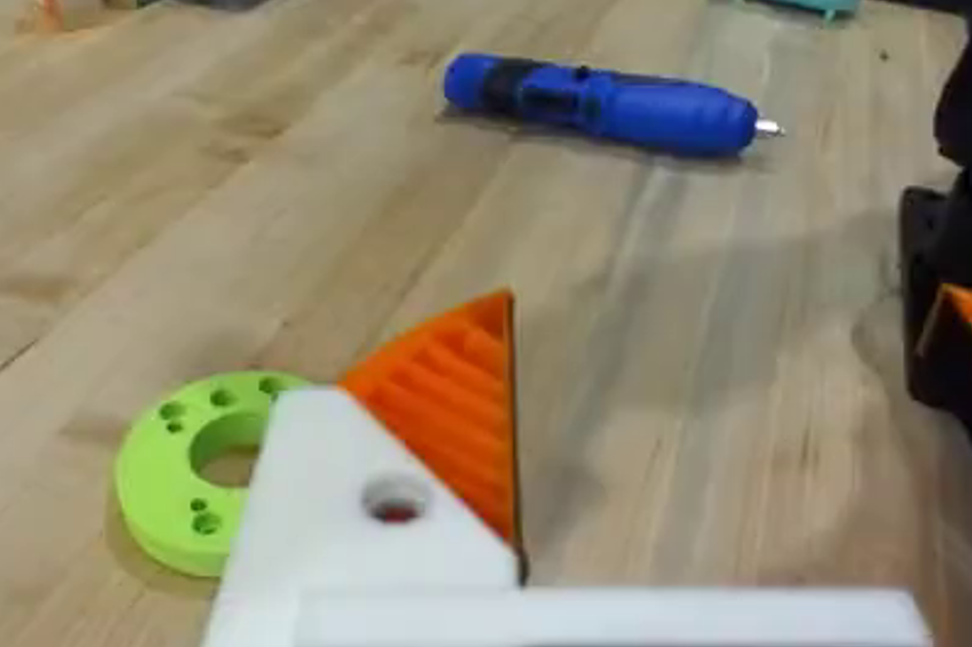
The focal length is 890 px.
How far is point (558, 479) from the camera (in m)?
0.360
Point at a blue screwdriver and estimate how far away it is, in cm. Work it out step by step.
Location: (655, 113)
Opposite edges: (445, 77), (780, 133)
Span in the image = sqrt((780 - 445)^2 + (133 - 77)^2) = 340 px
Physical span ≈ 22.6 cm
Depth = focal length * physical span / span in the image = 890 * 22.6 / 340 = 59.2 cm
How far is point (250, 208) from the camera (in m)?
0.490
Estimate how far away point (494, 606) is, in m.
0.104
